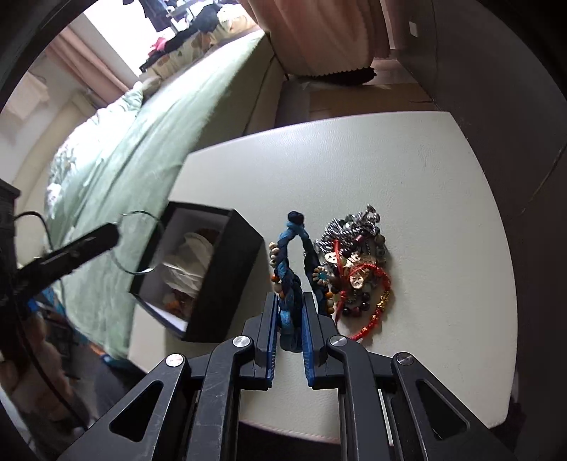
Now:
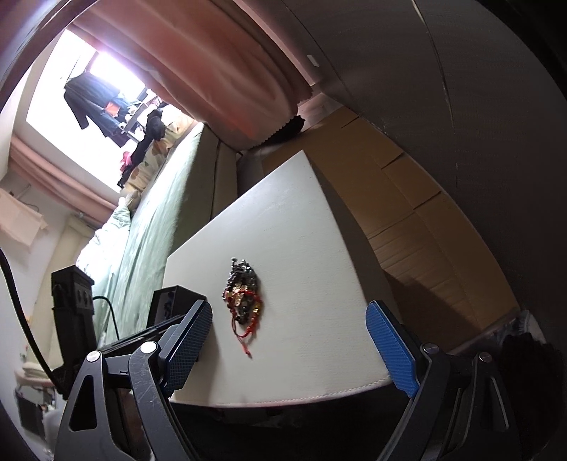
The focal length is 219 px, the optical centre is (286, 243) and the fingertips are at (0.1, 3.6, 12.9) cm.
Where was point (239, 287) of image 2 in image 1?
[358, 256]
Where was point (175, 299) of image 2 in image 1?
[225, 230]
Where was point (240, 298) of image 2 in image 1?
[364, 277]
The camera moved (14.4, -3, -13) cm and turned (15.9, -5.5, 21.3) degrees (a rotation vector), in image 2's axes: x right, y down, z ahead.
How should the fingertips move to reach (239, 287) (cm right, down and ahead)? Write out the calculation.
Same point in image 1: (358, 256)
Lens distortion: small
Without the rotation = (358, 256) rotated by (-15.9, 5.5, -21.3) degrees = (397, 286)
Parallax in x = 397 - 239 = 158 px
Pixels from centre = 397 - 286 = 111 px
Depth = (focal length * move right - pixels from centre * move ahead) / parallax = (219 * 14.4 - 111 * (-13)) / 158 = (3153.6 - (-1443)) / 158 = 4596.6 / 158 = 29.1 cm
Right of the camera: about -6.5 cm
Down from the camera: about 6.0 cm
From the fingertips = (right, down, depth) - fingertips = (-6.5, 6.0, 29.1) - (0.1, 3.6, 12.9) = (-6.6, 2.4, 16.2) cm
Would the fingertips close on that exact spot? no
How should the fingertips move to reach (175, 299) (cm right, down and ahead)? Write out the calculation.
Same point in image 1: (225, 230)
Lens distortion: too large to triangulate
Depth by eye: about 29.7 cm
Right of the camera: about -17.0 cm
Down from the camera: about 8.6 cm
From the fingertips = (right, down, depth) - fingertips = (-17.0, 8.6, 29.7) - (0.1, 3.6, 12.9) = (-17.1, 5.0, 16.8) cm
Would the fingertips close on that exact spot? no
